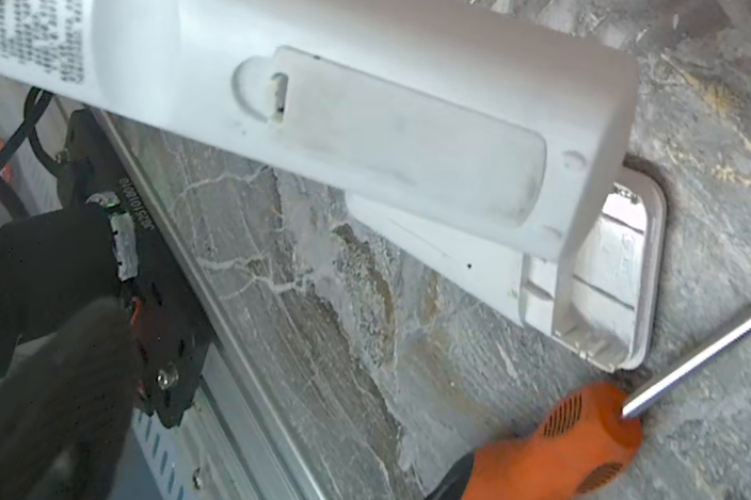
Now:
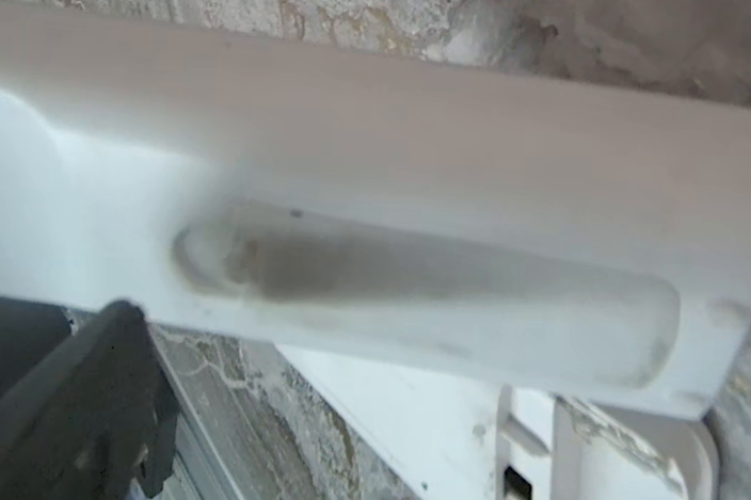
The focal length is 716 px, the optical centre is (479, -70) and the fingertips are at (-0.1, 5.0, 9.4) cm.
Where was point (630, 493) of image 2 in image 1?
[610, 241]
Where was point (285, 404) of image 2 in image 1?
[332, 289]
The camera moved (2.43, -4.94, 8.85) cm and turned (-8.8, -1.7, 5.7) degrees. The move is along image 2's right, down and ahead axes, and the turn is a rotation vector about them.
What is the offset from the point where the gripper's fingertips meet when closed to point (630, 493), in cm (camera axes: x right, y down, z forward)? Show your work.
In image 1: (610, 241)
Lens distortion: small
With the camera's turn undone = (610, 241) rotated by (8.8, 1.7, -5.7) degrees = (649, 105)
Parallax in y = 105 - 493 = -388 px
Pixels from centre = 105 - (-70) = 175 px
Depth = (focal length · move down - pixels from centre · move ahead) / parallax = (716 · (-4.94) - 175 · 8.85) / (-388) = (-3537.04 - 1548.75) / (-388) = -5085.79 / (-388) = 13.1 cm
Right of the camera ≈ 2.8 cm
Down from the camera ≈ 9.7 cm
From the fingertips = (right, down, depth) - fingertips = (2.8, 9.7, 13.1) - (-0.1, 5.0, 9.4) = (2.9, 4.7, 3.7) cm
Between the fingers? no
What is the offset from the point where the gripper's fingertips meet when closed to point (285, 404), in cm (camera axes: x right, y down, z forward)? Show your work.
In image 1: (332, 289)
Lens distortion: small
With the camera's turn undone = (332, 289) rotated by (8.8, 1.7, -5.7) degrees = (391, 170)
Parallax in y = 170 - 404 = -234 px
Pixels from centre = 170 - (-70) = 240 px
Depth = (focal length · move down - pixels from centre · move ahead) / parallax = (716 · (-4.94) - 240 · 8.85) / (-234) = (-3537.04 - 2124) / (-234) = -5661.04 / (-234) = 24.2 cm
Right of the camera ≈ -6.5 cm
Down from the camera ≈ 15.0 cm
From the fingertips = (right, down, depth) - fingertips = (-6.5, 15.0, 24.2) - (-0.1, 5.0, 9.4) = (-6.4, 10.0, 14.8) cm
Between the fingers? no
